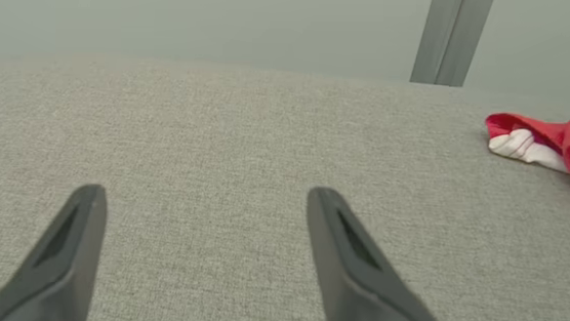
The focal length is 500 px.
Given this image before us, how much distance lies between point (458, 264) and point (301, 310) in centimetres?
8.8

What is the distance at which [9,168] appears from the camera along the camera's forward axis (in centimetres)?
29.4

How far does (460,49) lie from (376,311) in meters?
0.751

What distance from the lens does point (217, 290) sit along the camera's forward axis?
23.4cm

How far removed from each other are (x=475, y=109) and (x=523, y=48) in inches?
15.36

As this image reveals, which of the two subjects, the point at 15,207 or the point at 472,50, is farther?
the point at 472,50

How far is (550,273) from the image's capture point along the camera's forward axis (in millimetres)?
273

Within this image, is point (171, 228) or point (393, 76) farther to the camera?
point (393, 76)

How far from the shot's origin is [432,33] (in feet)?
2.493

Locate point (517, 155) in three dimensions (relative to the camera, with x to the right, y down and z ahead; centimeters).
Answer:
(15.0, -0.3, 36.2)

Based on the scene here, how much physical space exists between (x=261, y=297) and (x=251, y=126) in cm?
15.6

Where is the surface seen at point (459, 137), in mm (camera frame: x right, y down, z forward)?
(121, -16, 383)

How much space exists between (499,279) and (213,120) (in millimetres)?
205

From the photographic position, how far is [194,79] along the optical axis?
0.431 metres

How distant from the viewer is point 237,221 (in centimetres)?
27.4

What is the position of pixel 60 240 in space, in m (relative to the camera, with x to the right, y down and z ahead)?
(-0.039, 0.014, 0.083)

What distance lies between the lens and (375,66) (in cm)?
78.5

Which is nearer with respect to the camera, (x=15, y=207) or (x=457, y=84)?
(x=15, y=207)

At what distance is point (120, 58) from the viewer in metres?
0.470

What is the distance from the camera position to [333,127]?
1.221 feet

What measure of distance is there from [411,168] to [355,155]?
0.035m
